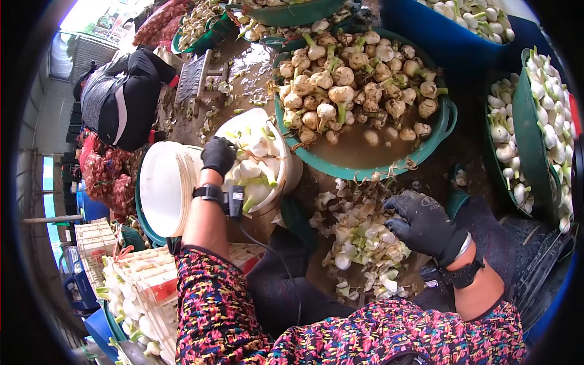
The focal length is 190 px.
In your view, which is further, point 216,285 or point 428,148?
point 428,148

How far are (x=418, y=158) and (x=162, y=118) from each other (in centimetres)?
150.1

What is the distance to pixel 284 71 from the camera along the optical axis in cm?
50.9

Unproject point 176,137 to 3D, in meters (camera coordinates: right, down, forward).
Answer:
(-0.787, -0.280, 0.965)

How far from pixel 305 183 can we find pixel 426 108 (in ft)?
1.64

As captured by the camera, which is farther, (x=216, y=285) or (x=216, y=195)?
(x=216, y=195)

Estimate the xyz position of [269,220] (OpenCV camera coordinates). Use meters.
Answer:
(-0.136, 0.162, 0.763)

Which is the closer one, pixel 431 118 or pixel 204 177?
pixel 204 177

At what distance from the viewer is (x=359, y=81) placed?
46.0cm

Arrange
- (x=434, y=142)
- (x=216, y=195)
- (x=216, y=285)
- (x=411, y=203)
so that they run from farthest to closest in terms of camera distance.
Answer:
1. (x=434, y=142)
2. (x=216, y=195)
3. (x=411, y=203)
4. (x=216, y=285)

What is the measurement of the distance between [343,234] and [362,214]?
0.349ft

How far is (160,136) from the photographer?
0.86 metres

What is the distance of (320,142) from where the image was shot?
1.814 ft

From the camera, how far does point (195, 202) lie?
30.8cm

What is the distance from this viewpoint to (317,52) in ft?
1.54

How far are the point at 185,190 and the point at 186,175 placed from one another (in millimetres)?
46

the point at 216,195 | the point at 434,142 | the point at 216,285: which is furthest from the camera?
the point at 434,142

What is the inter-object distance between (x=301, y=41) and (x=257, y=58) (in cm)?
35.0

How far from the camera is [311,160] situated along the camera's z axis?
0.53 m

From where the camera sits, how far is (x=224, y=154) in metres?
0.39

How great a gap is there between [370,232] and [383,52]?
56.9cm

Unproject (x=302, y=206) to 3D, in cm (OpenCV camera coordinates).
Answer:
(0.3, 9.3, 70.0)

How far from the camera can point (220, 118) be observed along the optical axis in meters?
0.85
